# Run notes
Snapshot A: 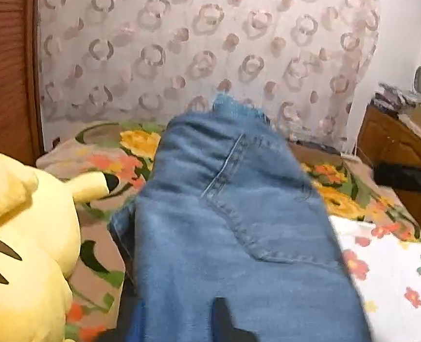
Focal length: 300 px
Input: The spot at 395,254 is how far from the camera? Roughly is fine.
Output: 15 inches
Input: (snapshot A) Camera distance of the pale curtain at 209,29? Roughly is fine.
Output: 69 inches
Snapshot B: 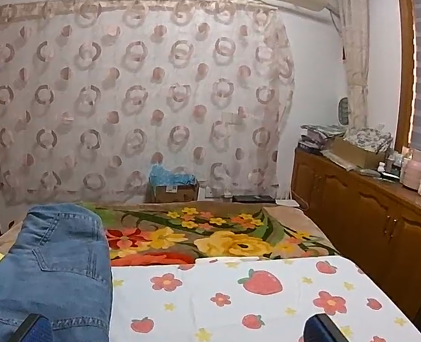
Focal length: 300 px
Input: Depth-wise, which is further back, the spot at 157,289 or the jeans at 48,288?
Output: The spot at 157,289
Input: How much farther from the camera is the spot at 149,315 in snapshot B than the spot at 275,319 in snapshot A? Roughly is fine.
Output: 10 inches
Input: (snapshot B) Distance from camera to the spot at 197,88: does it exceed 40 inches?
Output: Yes
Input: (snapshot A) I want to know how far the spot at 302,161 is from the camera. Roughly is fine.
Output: 52 inches
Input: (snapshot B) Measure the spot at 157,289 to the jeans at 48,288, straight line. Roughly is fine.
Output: 8 inches
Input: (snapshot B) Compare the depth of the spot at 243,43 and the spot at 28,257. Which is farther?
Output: The spot at 243,43
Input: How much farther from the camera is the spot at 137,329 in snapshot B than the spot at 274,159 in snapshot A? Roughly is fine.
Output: 5 inches
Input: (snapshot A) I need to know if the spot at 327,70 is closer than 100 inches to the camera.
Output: Yes
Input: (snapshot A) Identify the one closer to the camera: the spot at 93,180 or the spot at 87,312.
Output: The spot at 87,312
